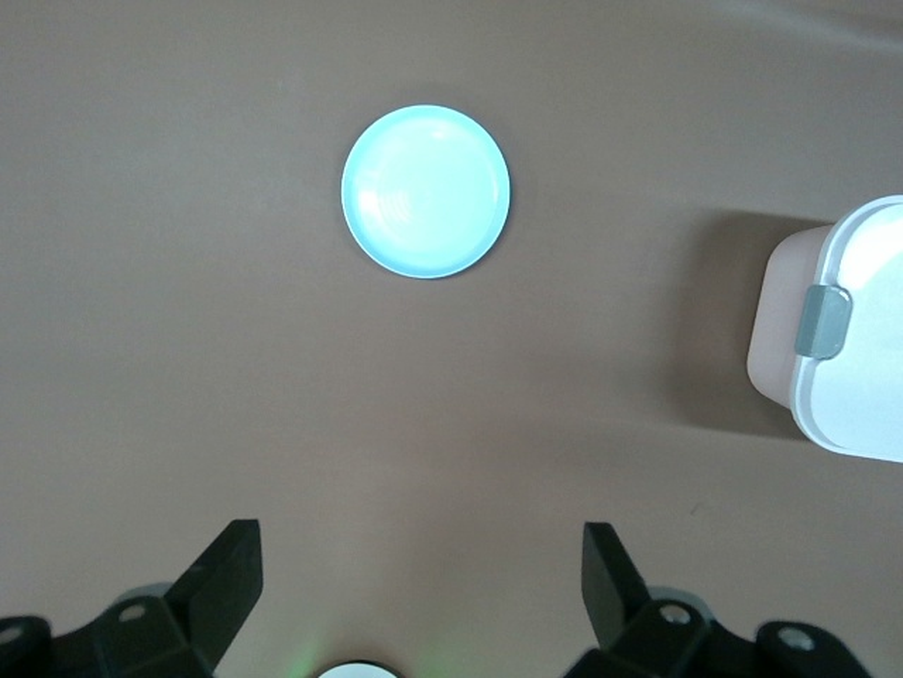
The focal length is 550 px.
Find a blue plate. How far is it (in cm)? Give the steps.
Location: (425, 180)
Opposite edges: (426, 106), (426, 277)
Apparent size = 277 - 106 = 171 px
Real size ≈ 18.3 cm
Distance from the camera = focal length · real size / apparent size = 550 · 18.3 / 171 = 58.9 cm
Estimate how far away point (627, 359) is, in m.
0.646
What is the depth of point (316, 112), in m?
0.602
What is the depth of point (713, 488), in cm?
67.1
